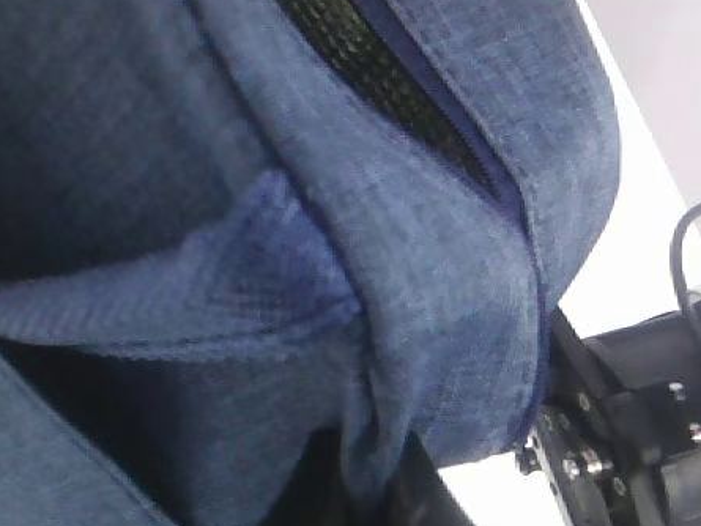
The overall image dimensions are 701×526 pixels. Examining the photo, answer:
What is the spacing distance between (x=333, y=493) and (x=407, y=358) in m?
0.019

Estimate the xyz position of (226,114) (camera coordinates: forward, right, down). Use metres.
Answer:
(0.100, -0.016, -0.019)

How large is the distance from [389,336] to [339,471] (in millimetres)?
21

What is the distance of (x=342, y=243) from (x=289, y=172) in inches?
0.45

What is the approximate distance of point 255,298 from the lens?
0.317 feet

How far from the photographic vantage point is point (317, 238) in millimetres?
94

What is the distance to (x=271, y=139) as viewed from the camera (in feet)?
0.321

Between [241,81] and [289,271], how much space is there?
0.025 metres

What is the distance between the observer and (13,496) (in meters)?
0.148

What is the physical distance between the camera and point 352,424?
0.102 meters

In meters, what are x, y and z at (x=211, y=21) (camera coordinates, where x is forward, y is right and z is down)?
(0.098, -0.017, -0.030)

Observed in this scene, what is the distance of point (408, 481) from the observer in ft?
0.321

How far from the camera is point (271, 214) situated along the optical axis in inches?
3.74

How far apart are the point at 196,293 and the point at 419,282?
2.9 centimetres

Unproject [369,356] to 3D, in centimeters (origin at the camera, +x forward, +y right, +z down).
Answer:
(9.7, 0.2, 1.2)

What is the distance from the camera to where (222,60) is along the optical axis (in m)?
0.099

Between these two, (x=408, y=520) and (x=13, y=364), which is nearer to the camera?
(x=408, y=520)

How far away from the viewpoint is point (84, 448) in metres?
0.132
